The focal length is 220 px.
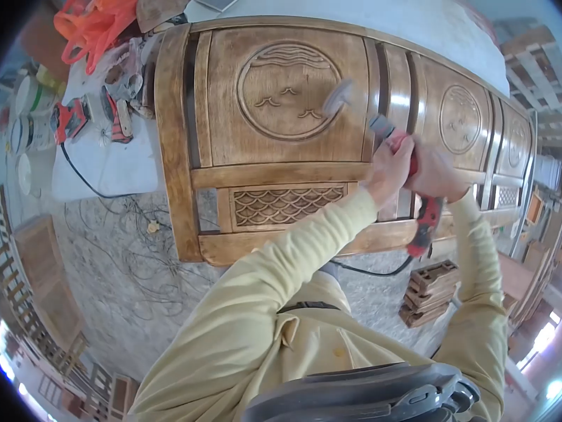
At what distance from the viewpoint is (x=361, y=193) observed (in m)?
0.323

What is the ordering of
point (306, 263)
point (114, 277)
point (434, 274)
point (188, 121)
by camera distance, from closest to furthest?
point (306, 263) → point (188, 121) → point (114, 277) → point (434, 274)

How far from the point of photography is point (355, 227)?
1.068ft

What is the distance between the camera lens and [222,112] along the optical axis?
0.415m

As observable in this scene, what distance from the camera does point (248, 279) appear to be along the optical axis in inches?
9.90

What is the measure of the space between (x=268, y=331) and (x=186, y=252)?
37.8 cm

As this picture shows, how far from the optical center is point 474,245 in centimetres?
24.8

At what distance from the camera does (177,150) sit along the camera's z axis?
0.436m

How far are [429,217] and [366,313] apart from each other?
158.4 centimetres

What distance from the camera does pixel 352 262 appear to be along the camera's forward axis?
145.0 centimetres

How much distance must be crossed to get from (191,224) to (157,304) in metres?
1.359

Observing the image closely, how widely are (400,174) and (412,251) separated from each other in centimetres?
15.4

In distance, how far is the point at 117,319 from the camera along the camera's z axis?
1396 millimetres

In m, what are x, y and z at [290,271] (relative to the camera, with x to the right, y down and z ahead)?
(0.012, 0.080, 0.277)

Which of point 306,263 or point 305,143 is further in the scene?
point 305,143

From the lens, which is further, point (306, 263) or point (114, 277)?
point (114, 277)

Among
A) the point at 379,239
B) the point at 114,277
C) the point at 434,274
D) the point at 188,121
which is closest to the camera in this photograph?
the point at 188,121

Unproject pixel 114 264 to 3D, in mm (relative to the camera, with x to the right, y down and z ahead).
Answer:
(-1274, 395, 1238)

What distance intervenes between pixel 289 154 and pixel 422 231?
33.0 cm

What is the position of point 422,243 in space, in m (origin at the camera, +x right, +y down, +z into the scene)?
(0.274, 0.064, 0.350)

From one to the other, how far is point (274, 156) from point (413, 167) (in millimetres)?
296

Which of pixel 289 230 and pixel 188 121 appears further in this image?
pixel 188 121

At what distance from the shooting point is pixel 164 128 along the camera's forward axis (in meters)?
0.401
